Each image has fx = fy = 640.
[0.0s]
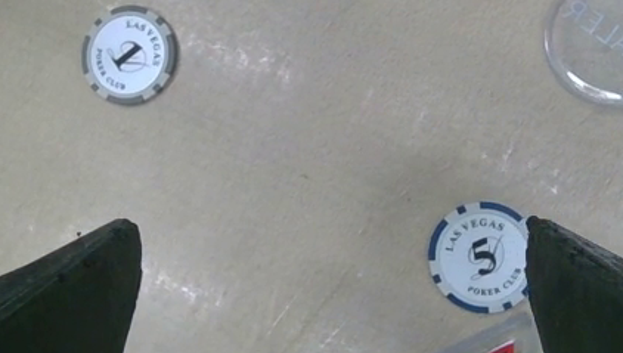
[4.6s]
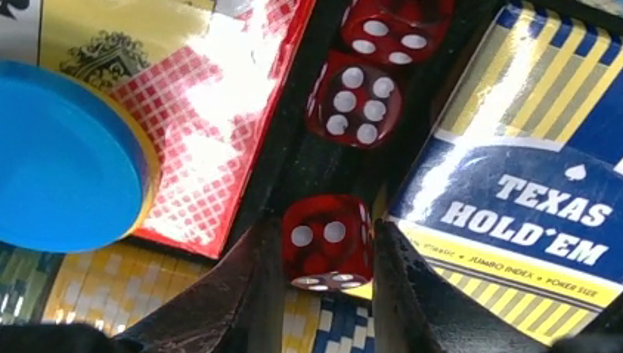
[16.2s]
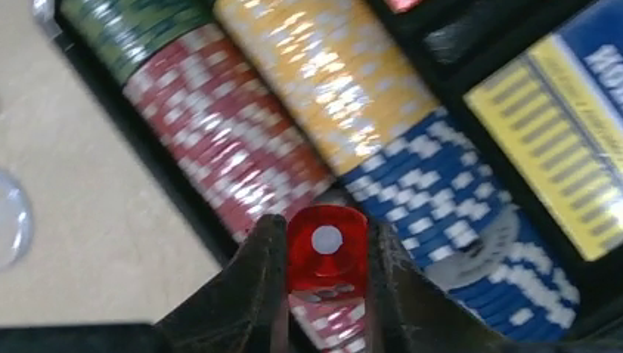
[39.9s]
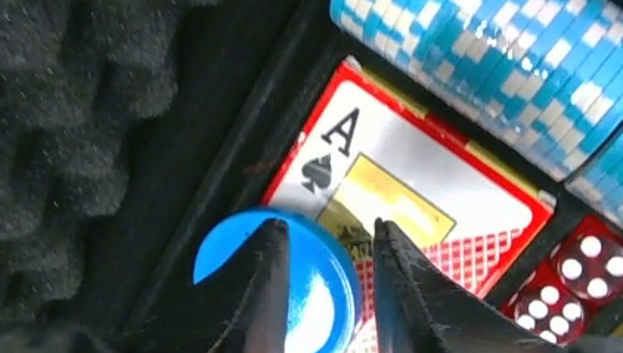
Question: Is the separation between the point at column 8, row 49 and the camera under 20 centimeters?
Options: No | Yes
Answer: Yes

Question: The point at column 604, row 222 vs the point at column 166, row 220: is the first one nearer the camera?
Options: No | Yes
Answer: Yes

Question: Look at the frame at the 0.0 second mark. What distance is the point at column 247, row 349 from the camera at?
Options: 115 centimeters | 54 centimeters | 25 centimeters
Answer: 25 centimeters

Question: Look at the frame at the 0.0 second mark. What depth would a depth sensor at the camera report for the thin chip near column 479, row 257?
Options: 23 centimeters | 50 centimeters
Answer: 23 centimeters

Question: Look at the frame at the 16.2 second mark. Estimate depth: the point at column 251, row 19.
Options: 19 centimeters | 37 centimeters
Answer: 19 centimeters

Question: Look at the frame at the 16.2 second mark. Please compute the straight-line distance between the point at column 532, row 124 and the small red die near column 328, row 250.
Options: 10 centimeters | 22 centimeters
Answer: 10 centimeters

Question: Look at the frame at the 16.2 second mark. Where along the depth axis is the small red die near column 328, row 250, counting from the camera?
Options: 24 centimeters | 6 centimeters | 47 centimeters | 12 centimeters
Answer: 12 centimeters

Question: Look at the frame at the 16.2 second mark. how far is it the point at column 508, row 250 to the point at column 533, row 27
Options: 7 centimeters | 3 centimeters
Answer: 7 centimeters

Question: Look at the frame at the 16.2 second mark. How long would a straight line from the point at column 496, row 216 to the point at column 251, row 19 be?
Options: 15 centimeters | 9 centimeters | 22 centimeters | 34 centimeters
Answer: 9 centimeters

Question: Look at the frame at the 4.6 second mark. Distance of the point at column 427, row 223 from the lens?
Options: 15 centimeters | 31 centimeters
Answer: 15 centimeters

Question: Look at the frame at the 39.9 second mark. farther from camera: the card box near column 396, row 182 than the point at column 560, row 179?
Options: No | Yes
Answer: Yes

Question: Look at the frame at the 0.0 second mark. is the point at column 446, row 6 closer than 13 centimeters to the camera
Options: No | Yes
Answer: No

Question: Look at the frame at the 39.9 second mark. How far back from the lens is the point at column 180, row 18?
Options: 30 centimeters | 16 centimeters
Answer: 16 centimeters

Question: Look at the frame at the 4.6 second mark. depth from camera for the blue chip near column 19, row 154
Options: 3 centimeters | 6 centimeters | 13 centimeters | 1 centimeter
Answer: 13 centimeters

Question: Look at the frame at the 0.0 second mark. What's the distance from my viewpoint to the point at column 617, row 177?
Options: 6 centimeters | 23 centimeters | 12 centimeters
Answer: 23 centimeters

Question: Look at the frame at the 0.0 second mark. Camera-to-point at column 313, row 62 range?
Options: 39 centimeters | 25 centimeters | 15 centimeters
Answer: 25 centimeters

